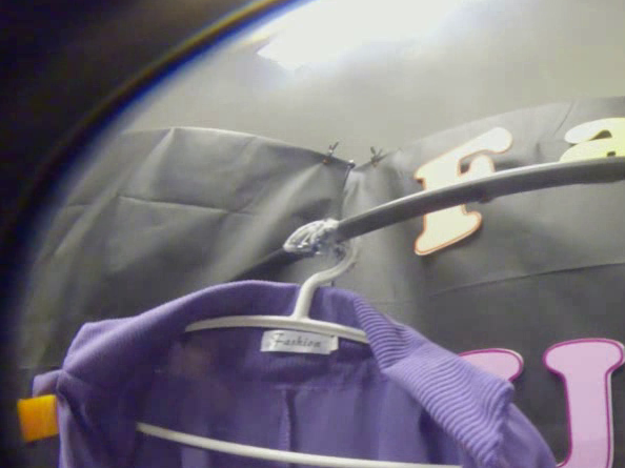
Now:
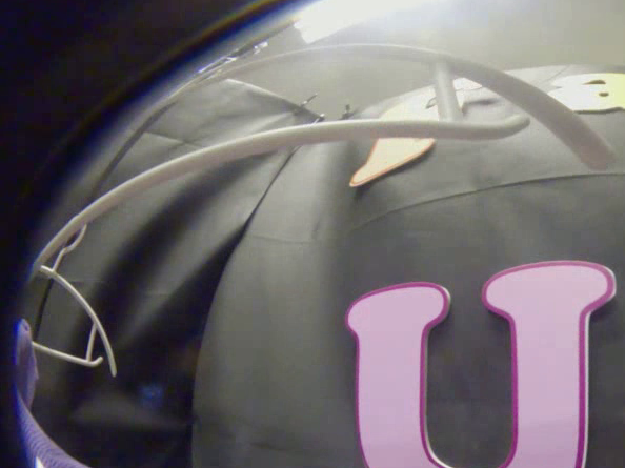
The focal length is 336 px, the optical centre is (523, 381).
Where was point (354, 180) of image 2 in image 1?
[419, 247]
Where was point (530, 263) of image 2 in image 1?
[571, 339]
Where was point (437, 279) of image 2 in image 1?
[510, 347]
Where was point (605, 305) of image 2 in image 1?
[620, 367]
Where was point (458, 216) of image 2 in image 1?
[517, 297]
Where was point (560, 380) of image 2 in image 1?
[595, 413]
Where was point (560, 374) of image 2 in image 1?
[595, 410]
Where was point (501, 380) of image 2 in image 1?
[561, 414]
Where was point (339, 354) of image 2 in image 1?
hidden
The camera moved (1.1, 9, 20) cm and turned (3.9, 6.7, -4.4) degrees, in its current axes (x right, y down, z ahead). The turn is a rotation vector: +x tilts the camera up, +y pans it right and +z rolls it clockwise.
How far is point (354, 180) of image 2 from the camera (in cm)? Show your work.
In image 1: (419, 247)
Lens distortion: too large to triangulate
Estimated depth ≈ 40.4 cm
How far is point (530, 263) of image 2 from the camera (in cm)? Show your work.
In image 1: (571, 339)
Lens distortion: too large to triangulate
Estimated depth ≈ 29.2 cm
